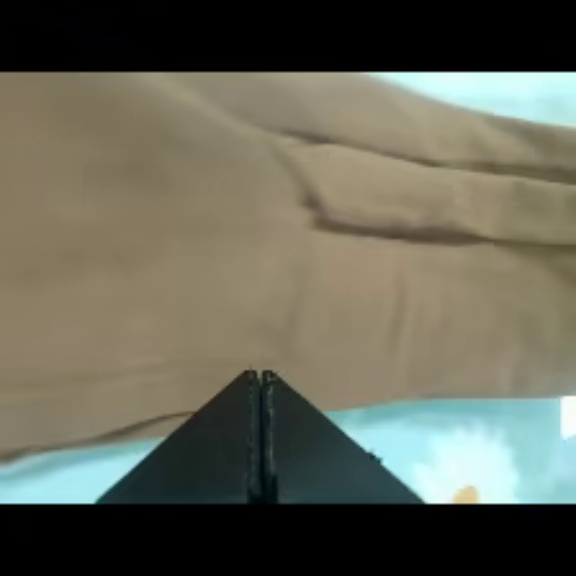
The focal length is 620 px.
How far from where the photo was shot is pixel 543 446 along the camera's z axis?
0.441 m

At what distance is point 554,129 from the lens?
0.413 m

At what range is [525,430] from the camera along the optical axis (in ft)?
1.404

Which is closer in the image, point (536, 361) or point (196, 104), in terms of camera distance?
point (196, 104)

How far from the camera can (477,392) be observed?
1.275 feet

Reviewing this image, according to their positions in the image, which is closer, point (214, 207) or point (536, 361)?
point (214, 207)

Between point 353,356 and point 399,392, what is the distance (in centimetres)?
4.3

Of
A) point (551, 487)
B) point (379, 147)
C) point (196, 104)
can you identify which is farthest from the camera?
point (551, 487)

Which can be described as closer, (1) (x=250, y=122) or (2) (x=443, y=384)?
(1) (x=250, y=122)

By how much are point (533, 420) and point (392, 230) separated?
0.192 meters

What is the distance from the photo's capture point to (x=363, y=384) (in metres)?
0.335

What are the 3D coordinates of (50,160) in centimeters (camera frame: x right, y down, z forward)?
(-8.2, -5.2, 23.1)

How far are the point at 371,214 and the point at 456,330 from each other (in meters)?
0.098

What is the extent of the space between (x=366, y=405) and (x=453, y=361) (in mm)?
72

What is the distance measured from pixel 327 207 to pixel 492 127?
0.143 metres

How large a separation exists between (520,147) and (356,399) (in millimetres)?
202

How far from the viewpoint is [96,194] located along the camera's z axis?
0.795ft

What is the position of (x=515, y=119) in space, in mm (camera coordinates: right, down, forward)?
(158, -115, 396)

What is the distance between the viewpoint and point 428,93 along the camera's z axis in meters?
0.353

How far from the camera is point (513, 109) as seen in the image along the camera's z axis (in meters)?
0.399

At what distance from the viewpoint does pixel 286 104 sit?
296mm

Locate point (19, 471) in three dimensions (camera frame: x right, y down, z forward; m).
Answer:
(-0.094, 0.066, 0.234)

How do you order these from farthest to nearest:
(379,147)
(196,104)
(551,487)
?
(551,487) → (379,147) → (196,104)
